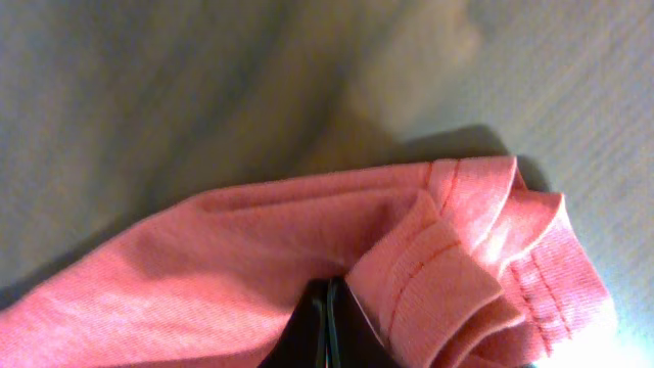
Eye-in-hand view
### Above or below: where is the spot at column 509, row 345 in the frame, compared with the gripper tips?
below

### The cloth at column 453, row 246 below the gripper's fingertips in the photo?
no

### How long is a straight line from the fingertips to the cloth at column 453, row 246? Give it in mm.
40

